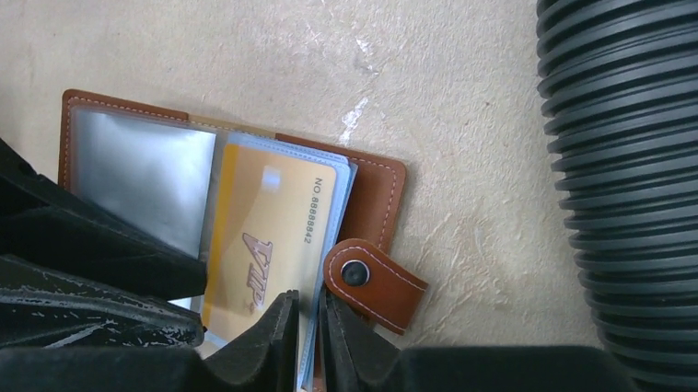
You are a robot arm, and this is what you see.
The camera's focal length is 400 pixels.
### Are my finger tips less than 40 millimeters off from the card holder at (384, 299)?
Yes

